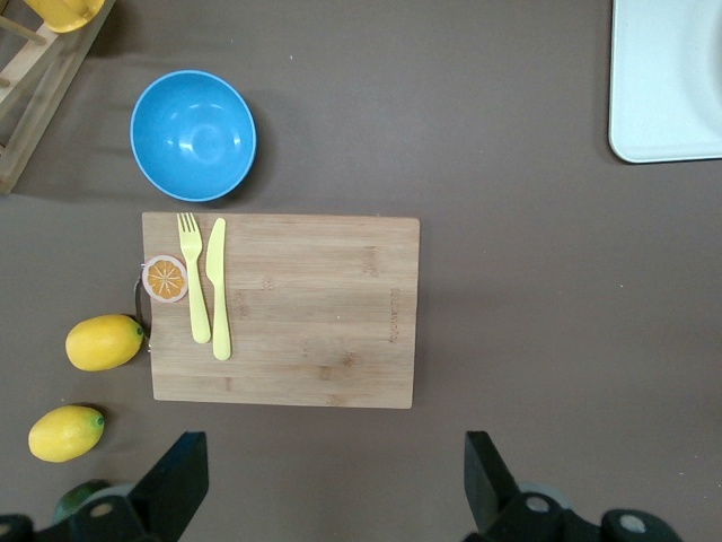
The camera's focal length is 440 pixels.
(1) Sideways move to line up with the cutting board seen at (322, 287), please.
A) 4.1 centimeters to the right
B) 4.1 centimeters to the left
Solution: B
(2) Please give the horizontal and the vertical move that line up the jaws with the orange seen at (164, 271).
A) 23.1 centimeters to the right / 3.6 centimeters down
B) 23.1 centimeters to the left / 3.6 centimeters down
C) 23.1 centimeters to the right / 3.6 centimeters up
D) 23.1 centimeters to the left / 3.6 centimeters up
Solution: D
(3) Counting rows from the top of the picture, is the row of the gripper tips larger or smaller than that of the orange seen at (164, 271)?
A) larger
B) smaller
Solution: A
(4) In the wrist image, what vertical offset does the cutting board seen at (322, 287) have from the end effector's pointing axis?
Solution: 1.7 centimeters up.
